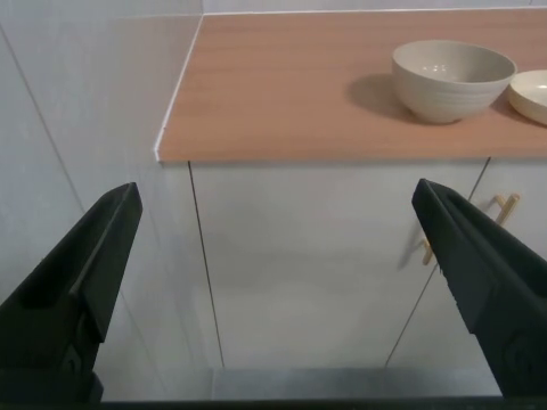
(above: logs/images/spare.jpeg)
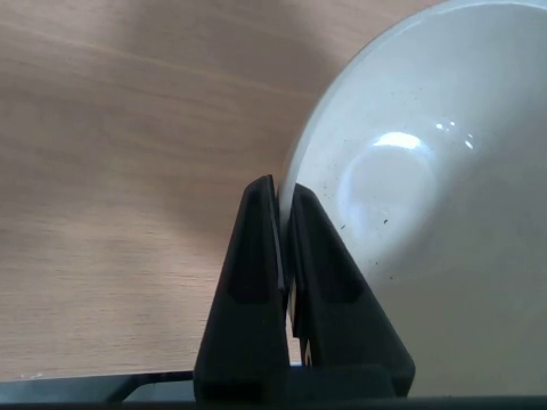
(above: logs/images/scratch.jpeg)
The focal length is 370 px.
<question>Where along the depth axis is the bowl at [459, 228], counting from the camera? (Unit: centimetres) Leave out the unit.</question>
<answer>18.2</answer>
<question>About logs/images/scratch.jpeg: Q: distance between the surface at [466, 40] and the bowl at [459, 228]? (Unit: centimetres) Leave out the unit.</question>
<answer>8.9</answer>
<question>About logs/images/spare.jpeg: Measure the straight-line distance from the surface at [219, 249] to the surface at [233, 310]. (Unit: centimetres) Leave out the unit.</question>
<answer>18.1</answer>
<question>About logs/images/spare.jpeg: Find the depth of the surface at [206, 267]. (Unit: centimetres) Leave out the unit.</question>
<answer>57.2</answer>
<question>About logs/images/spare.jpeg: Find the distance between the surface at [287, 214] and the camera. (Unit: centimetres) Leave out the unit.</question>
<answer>50.5</answer>
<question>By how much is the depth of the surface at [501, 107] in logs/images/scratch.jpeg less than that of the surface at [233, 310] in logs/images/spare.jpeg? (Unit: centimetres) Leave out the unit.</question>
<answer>51.8</answer>
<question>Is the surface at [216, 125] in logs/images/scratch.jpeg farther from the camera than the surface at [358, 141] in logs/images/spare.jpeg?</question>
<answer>no</answer>
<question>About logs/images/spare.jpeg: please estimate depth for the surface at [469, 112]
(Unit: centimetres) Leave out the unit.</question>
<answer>44.8</answer>
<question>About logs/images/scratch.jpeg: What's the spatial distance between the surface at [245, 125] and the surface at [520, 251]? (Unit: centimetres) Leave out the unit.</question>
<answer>13.8</answer>
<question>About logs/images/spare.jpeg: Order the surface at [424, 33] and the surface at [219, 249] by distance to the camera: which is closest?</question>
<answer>surface at [219, 249]</answer>
